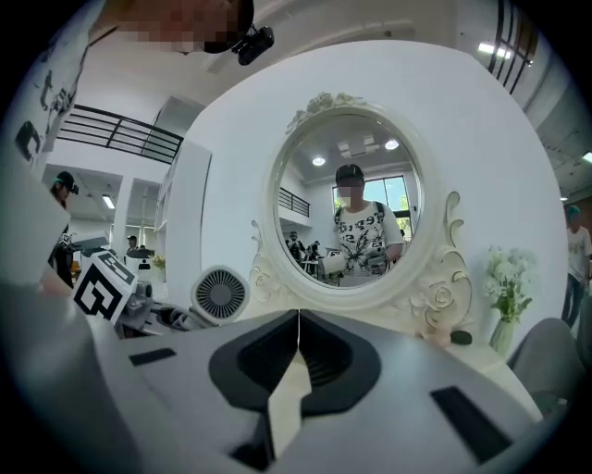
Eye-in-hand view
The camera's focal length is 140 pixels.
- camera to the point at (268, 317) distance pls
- Approx. 0.089 metres.
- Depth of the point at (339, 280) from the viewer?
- Approx. 0.368 metres.
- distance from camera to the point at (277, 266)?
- Approx. 0.440 metres.
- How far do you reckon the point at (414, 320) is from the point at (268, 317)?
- Approx. 0.350 metres.
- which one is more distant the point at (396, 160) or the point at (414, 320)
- The point at (396, 160).
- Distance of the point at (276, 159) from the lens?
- Approx. 0.475 metres.
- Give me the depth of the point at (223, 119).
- Approx. 0.960 metres.
